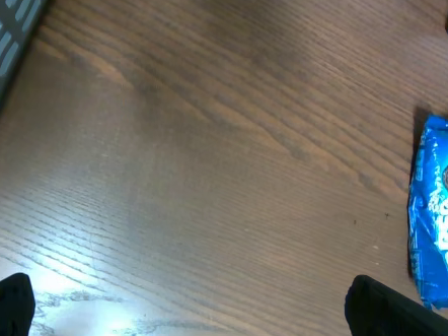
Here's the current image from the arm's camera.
Tell me the sideways distance I'd have to cover to line up with the blue Oreo pack at pixel x=439, y=197. [centimeters] Leave out the unit. Positive means right. Answer: 25.5
